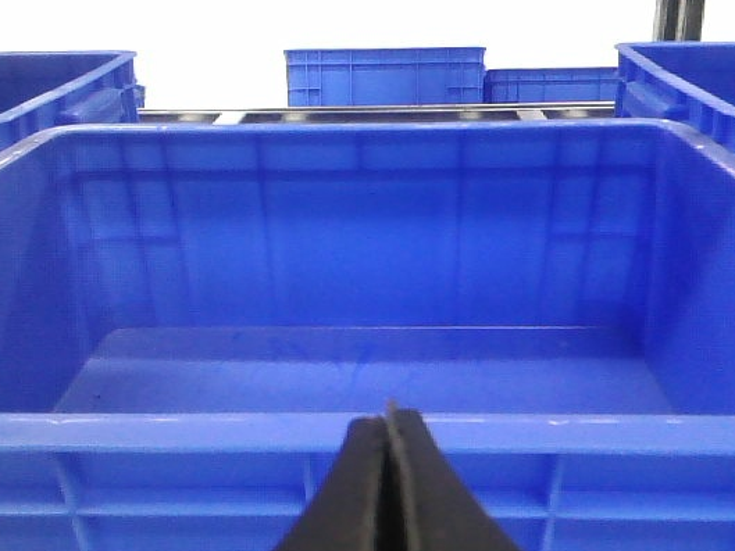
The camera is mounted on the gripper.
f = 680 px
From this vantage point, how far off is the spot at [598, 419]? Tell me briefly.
Roughly 18.9 cm.
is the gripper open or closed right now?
it looks closed, with the fingers together.
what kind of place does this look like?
a storage or sorting area with bins
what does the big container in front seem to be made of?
molded plastic
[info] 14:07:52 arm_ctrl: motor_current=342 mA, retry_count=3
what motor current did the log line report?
the log line reported a motor current of 342 mA.
